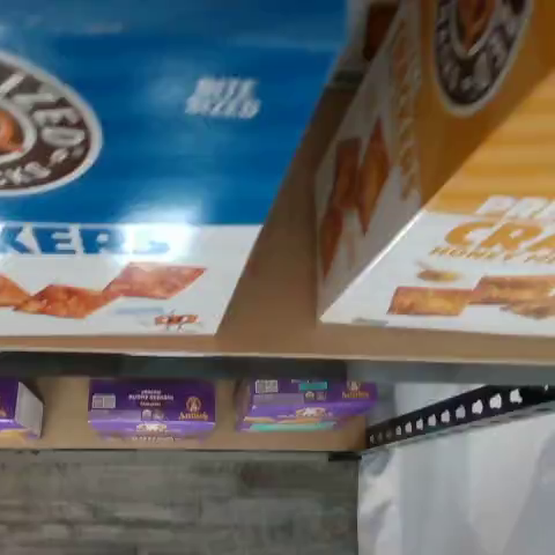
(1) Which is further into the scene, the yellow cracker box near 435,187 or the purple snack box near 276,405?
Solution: purple snack box
